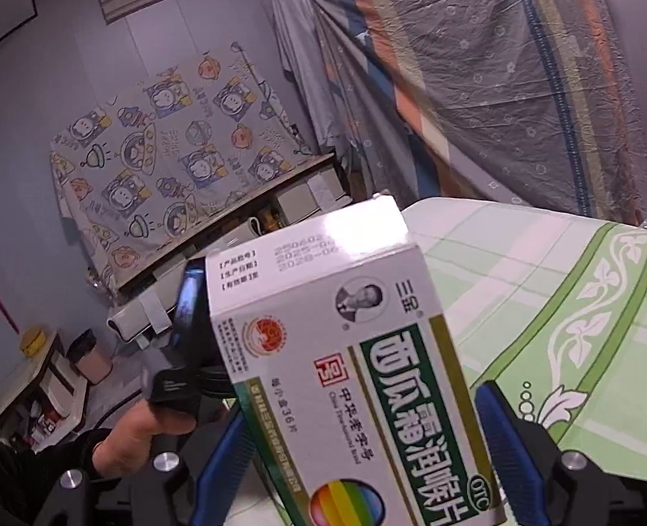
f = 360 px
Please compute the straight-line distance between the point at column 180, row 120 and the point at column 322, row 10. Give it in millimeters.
I'd say 1134 mm.
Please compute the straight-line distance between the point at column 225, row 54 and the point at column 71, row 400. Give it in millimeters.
I'd say 2544 mm.
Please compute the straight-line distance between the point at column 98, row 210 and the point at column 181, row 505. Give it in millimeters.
I'd say 2461 mm.
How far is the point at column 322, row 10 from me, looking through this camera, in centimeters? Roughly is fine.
Roughly 177 cm.
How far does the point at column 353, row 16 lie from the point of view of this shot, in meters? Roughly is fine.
Approximately 1.62 m.
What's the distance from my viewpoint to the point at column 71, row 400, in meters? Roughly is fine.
Its depth is about 1.80 m.
